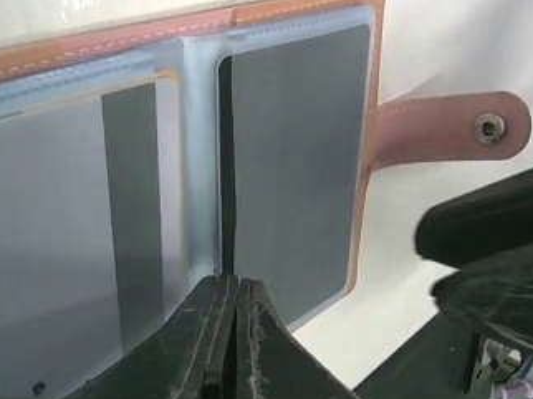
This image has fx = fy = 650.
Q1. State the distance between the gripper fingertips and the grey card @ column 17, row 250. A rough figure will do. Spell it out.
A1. Fifty-one millimetres

